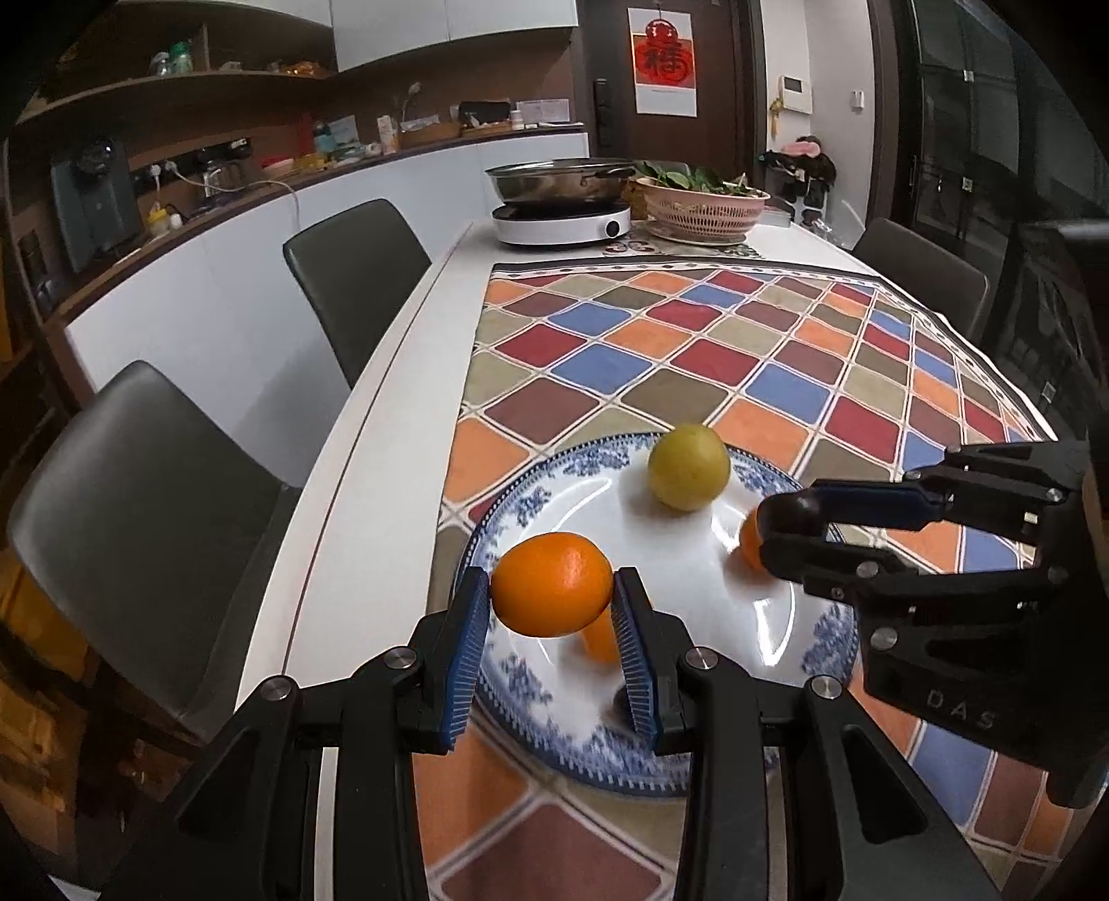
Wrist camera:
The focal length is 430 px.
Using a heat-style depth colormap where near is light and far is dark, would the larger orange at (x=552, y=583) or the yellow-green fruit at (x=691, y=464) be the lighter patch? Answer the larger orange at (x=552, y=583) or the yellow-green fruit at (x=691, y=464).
the larger orange
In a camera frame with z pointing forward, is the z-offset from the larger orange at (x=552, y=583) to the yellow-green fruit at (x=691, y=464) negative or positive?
positive
